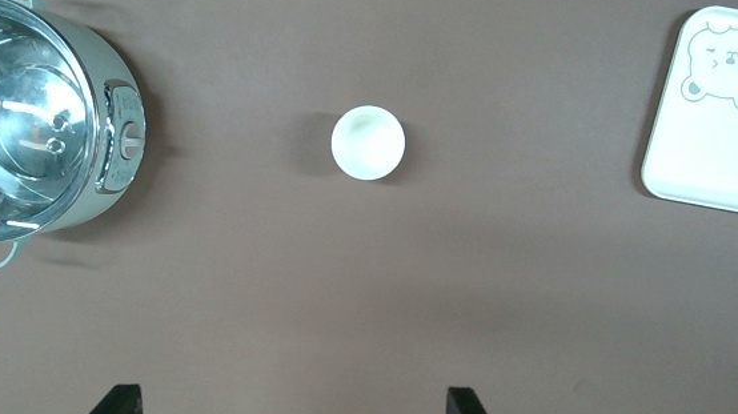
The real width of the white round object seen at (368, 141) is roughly 0.075 metres.
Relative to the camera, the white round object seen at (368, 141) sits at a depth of 0.548 metres.
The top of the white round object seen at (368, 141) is 0.083 metres above the table.
